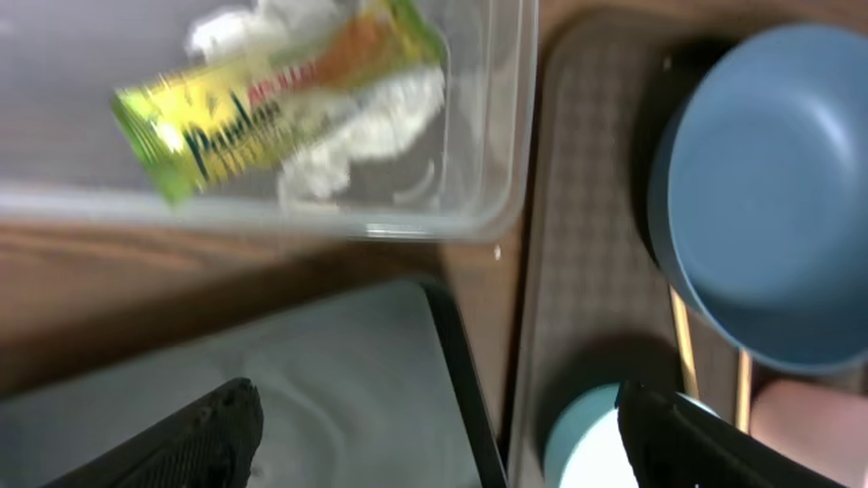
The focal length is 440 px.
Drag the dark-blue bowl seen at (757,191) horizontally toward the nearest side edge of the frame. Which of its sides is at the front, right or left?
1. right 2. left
1
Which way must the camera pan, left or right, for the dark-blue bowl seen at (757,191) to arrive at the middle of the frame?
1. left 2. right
2
